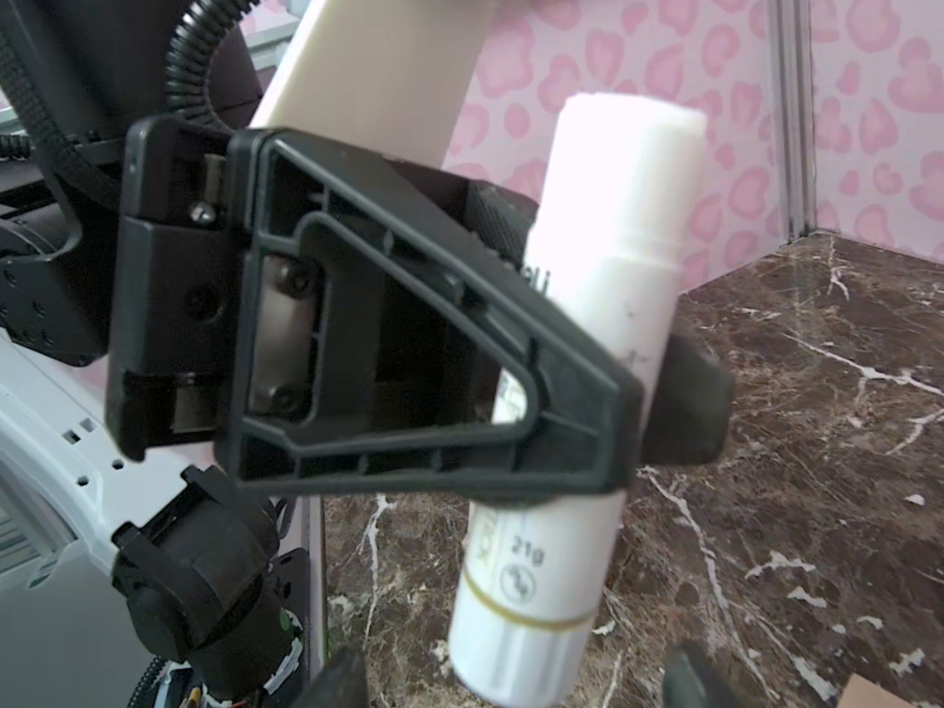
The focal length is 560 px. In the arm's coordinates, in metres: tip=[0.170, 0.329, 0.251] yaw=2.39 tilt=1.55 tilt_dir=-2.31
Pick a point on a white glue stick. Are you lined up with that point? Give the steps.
White glue stick: at (617, 195)
Going straight down, the gripper lands at: (505, 634)
Offset right in the picture ≈ 0.033 m
Offset up in the picture ≈ 0.017 m
Picture right, in the arm's axes = (cos(yaw), sin(yaw)) = (cos(2.39), sin(2.39)) = (-0.731, 0.683)
Picture up, in the arm's axes = (-sin(yaw), cos(yaw)) = (-0.683, -0.731)
Move = offset right * picture right + offset up * picture up = 0.033 * (-0.731, 0.683) + 0.017 * (-0.683, -0.731) = (-0.036, 0.010) m
Target = tip + move = (0.170, 0.329) + (-0.036, 0.010) = (0.134, 0.339) m
Length of the move = sqrt((-0.036)^2 + 0.010^2) = 0.037 m
Lined up (within 0.02 m)? 0.037 >= 0.02, so no
